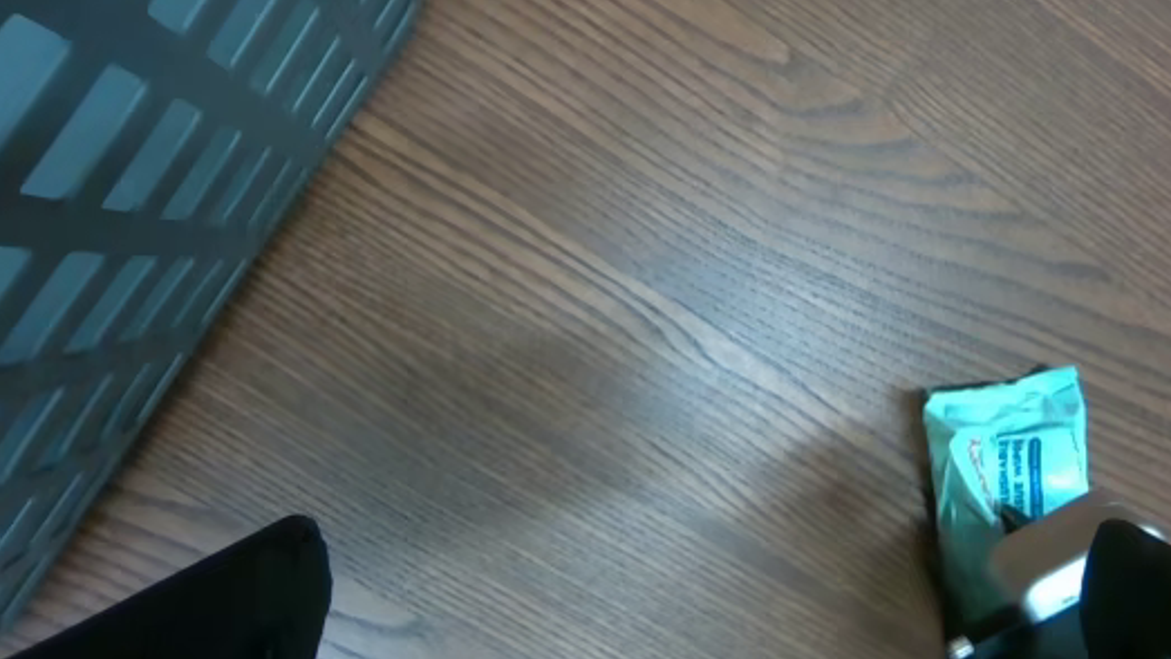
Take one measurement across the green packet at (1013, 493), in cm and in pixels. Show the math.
Physical size ≈ 6.5 cm
Endpoints: (936, 503), (1087, 484)
Apparent size = √((1087 - 936)² + (503 - 484)²) = 152 px
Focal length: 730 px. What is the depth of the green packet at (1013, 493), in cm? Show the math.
Distance from the camera = focal length × physical size / apparent size = 730 × 6.5 / 152 = 31.2 cm
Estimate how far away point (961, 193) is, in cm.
33.1
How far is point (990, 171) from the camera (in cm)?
33.4
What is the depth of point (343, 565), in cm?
28.5
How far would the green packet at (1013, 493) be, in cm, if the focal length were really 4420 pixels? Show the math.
Distance from the camera = focal length × physical size / apparent size = 4420 × 6.5 / 152 = 189.0 cm
